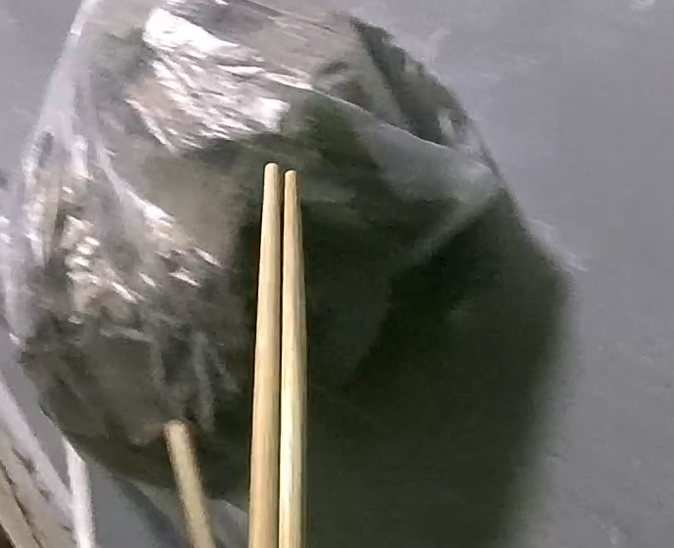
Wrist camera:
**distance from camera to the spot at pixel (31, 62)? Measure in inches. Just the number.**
21.5

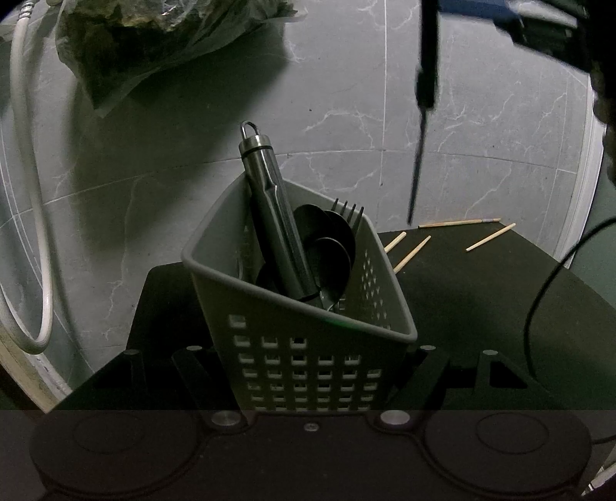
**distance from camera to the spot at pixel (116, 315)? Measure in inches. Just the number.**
16.2

